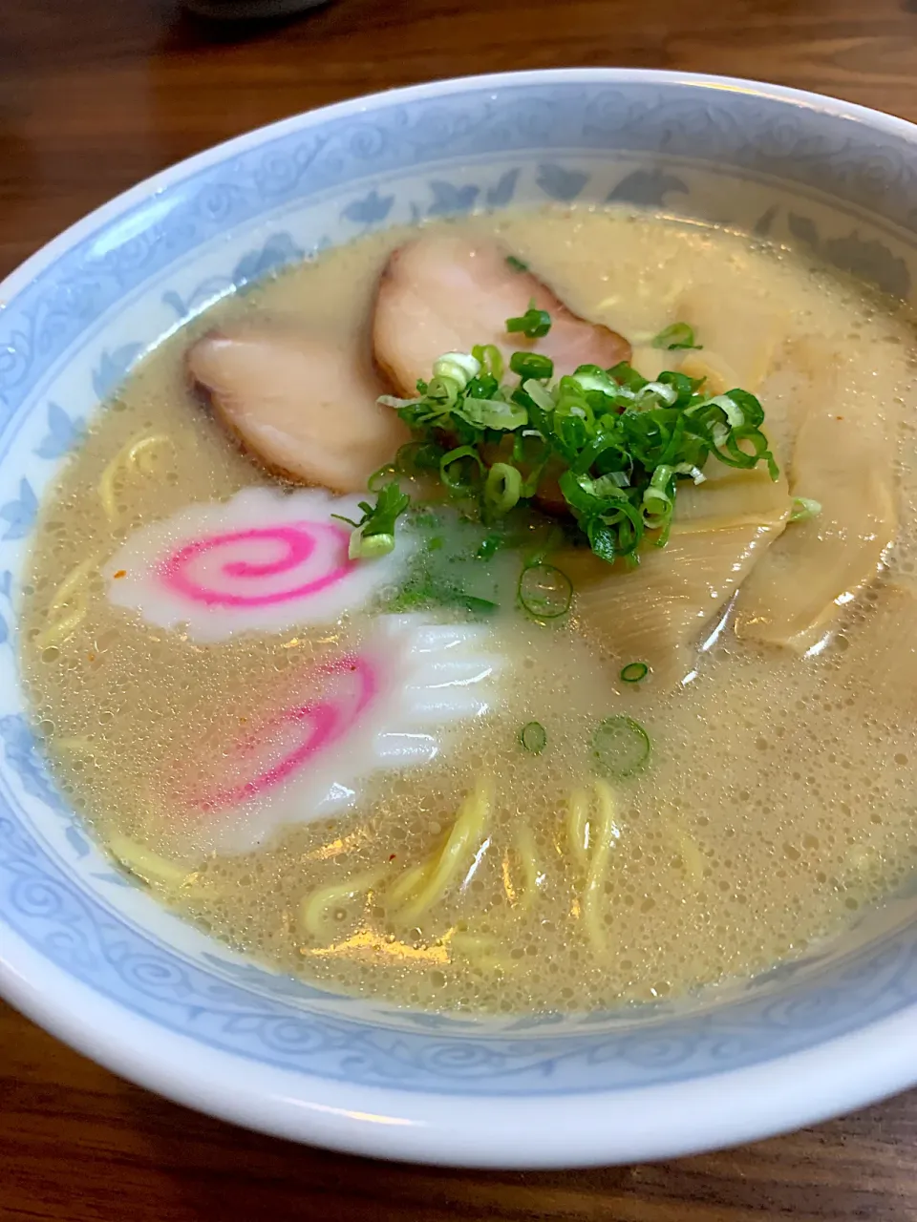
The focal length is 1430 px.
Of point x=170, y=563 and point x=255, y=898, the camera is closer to point x=255, y=898.
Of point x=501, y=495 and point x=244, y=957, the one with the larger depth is point x=501, y=495.
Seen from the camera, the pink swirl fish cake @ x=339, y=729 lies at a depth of 8.1 inches.
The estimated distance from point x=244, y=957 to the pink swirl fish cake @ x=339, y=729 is 1.4 inches.
